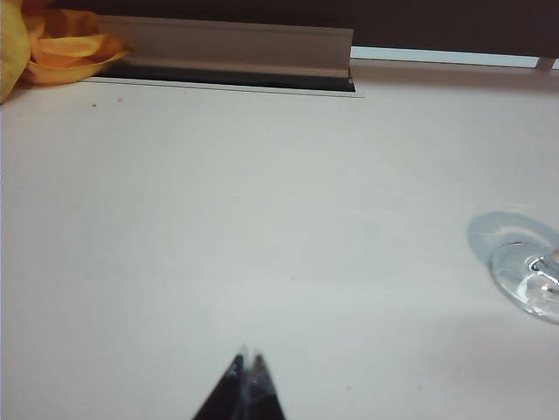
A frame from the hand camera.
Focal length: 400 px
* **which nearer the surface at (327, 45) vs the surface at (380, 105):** the surface at (380, 105)
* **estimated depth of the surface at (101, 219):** 30.6 centimetres
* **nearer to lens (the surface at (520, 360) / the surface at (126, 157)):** the surface at (520, 360)
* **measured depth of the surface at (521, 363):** 22.5 centimetres
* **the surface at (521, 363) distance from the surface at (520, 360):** 0.2 centimetres
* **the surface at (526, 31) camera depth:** 58.5 centimetres
